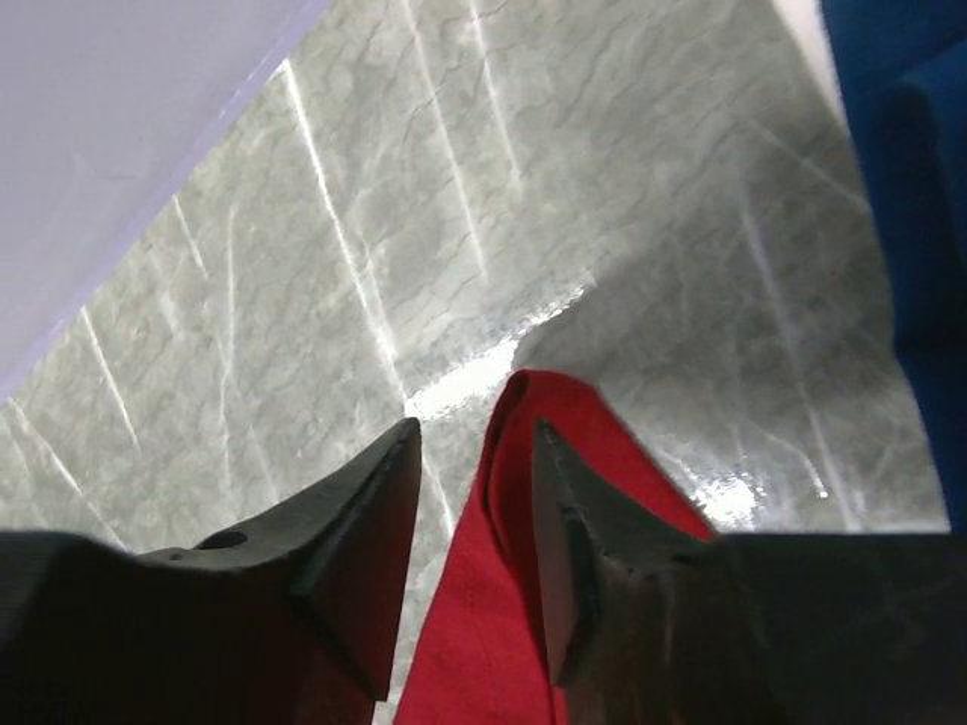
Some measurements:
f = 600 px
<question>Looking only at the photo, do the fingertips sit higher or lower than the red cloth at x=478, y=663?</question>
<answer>higher</answer>
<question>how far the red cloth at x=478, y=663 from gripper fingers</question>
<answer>105 millimeters</answer>
